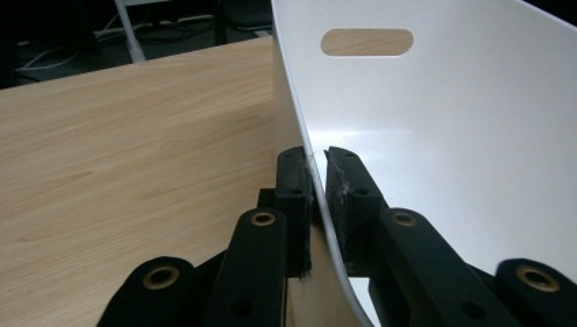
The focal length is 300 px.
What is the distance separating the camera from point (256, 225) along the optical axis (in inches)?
2.76

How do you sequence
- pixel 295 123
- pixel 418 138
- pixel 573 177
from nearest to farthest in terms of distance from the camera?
1. pixel 295 123
2. pixel 573 177
3. pixel 418 138

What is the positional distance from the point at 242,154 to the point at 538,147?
24.1cm

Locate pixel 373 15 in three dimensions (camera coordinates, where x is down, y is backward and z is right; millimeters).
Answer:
(-128, -253, 73)

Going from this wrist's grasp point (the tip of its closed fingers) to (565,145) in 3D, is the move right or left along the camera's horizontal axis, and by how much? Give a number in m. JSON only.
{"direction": "right", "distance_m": 0.173}

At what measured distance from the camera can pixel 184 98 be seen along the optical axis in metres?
0.36

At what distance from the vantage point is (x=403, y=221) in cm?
7.2

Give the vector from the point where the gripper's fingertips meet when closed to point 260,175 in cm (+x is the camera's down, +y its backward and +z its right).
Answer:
(0.3, -16.8, -3.6)

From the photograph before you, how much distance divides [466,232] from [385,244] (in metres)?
0.21

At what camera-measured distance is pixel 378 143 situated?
0.31 metres

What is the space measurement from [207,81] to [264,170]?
0.18 metres

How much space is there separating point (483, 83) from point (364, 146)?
0.11 meters

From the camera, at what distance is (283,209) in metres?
0.08

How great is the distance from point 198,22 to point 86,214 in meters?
2.11

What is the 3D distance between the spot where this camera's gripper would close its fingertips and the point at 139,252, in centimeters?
17.4

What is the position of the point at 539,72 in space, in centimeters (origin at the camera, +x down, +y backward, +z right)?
(-6.4, -20.7, 17.7)

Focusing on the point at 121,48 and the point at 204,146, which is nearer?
the point at 204,146

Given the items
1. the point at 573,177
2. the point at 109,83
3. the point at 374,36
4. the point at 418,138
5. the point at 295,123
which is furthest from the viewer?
the point at 374,36

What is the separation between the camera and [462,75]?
0.861 feet

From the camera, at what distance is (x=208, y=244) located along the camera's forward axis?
0.23m

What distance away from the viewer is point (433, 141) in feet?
0.97

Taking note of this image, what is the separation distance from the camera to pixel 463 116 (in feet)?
0.87

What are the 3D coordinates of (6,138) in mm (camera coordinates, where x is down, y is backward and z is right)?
(-27, -303, -291)

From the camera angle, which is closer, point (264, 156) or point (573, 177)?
point (573, 177)

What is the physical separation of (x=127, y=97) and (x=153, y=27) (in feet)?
6.17

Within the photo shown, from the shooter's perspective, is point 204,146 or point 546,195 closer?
point 546,195

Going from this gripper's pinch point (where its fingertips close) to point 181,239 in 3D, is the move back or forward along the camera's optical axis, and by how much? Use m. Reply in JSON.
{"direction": "forward", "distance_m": 0.118}
